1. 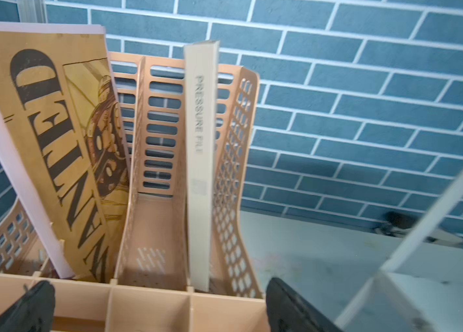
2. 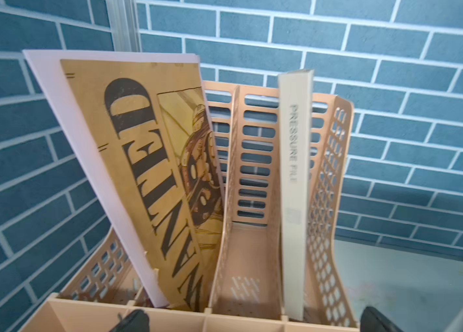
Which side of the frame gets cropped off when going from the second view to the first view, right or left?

left

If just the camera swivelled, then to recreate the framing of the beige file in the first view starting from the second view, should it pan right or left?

right

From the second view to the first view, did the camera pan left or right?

right

